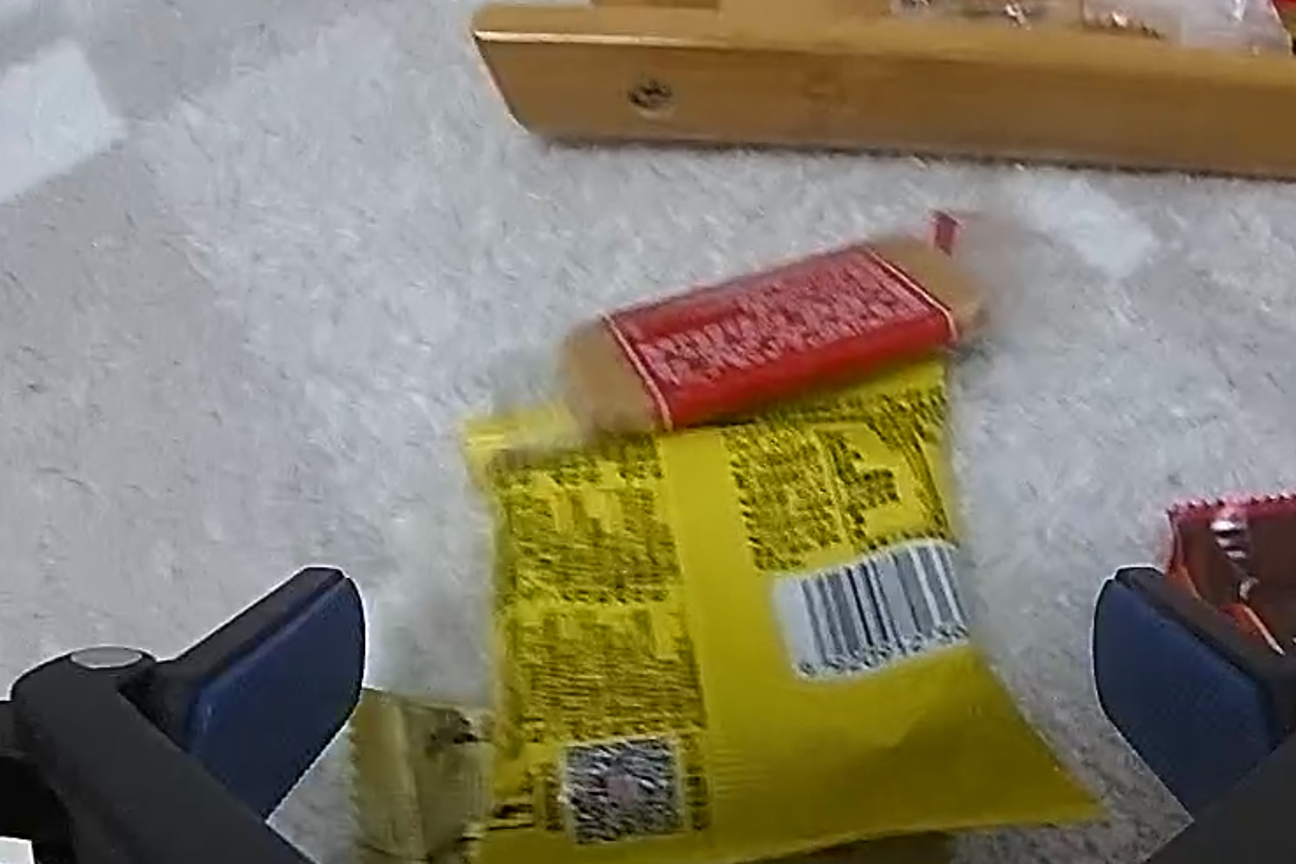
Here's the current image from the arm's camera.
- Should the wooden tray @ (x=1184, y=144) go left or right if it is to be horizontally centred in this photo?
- Left.
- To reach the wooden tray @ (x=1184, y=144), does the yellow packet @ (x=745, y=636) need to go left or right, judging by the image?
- Right.
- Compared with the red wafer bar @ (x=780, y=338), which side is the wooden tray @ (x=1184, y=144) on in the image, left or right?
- Right.
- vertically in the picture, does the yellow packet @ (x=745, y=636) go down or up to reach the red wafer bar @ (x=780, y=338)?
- Up.
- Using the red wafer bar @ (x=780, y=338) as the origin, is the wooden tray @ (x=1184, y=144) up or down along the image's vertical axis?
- Up.
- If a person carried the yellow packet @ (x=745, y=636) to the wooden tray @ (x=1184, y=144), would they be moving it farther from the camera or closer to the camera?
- Farther.
